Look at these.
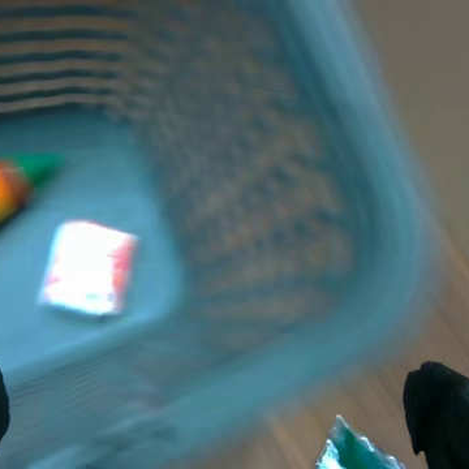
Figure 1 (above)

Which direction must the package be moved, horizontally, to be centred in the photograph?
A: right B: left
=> A
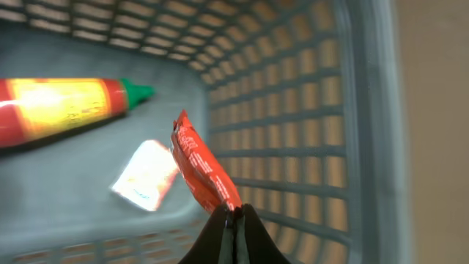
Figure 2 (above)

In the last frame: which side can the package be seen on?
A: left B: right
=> A
